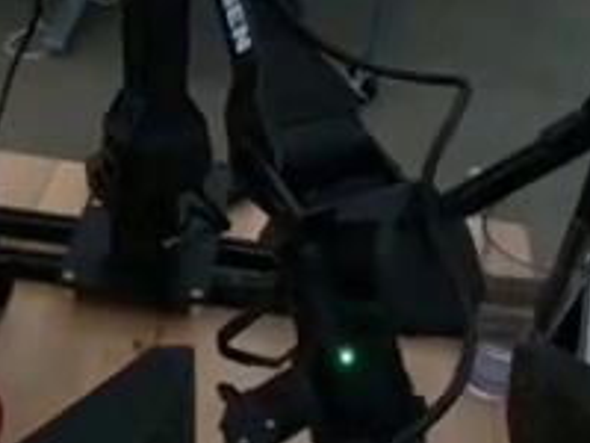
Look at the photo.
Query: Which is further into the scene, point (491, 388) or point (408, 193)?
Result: Point (491, 388)
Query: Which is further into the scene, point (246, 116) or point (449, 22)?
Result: Point (449, 22)
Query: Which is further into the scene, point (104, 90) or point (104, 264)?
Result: Point (104, 90)
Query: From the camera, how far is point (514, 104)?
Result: ~122.2 inches
